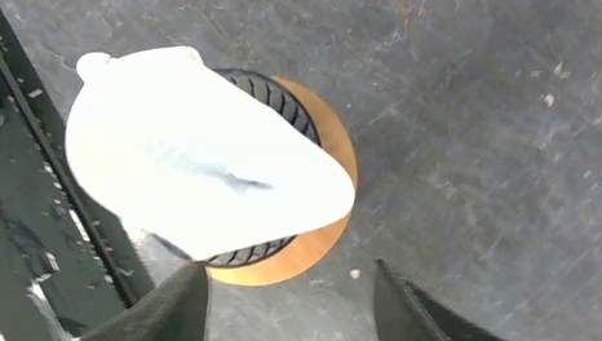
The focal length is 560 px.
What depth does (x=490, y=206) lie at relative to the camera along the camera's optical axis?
0.436 metres

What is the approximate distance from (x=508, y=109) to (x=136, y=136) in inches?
12.54

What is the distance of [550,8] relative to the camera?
44.8cm

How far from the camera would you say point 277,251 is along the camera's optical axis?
0.260 meters

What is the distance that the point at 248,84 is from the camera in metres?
0.277

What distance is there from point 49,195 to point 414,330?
46.6cm

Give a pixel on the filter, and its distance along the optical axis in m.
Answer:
(206, 162), 0.221 m

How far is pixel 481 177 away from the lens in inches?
17.33

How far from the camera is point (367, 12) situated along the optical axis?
47.0 cm

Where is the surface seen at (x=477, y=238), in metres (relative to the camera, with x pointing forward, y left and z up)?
(0.435, -0.138, -0.054)

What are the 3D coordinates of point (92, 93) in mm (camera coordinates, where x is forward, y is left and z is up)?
(233, 87, 32)

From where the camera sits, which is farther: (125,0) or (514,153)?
(125,0)

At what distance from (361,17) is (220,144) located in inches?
11.38

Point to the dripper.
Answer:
(275, 96)

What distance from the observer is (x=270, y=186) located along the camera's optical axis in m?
0.221

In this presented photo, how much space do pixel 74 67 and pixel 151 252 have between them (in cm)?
18.2

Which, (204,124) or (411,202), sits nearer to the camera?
(204,124)

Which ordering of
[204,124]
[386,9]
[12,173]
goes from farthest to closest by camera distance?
[12,173], [386,9], [204,124]

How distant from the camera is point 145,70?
0.725 ft
